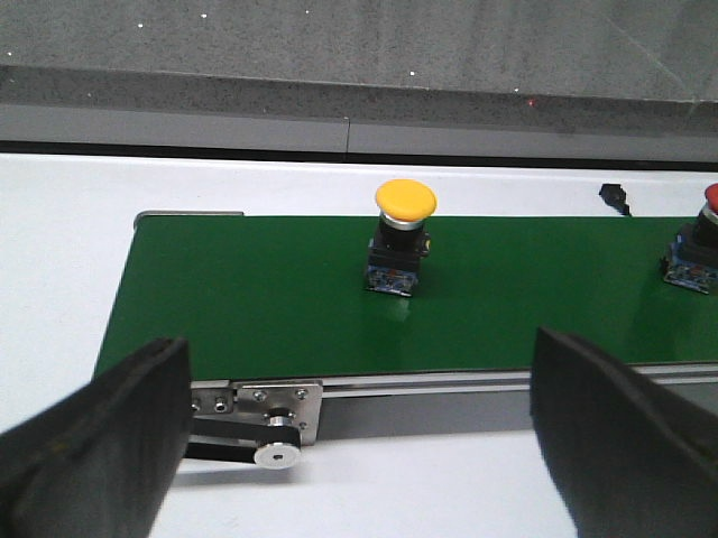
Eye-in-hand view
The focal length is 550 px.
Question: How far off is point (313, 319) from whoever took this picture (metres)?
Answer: 0.352 metres

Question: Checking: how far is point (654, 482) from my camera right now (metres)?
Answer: 0.075 metres

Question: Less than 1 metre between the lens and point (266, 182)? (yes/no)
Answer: Yes

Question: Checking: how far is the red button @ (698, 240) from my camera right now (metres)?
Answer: 0.388 metres

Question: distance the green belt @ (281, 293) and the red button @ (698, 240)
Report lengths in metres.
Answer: 0.292 metres

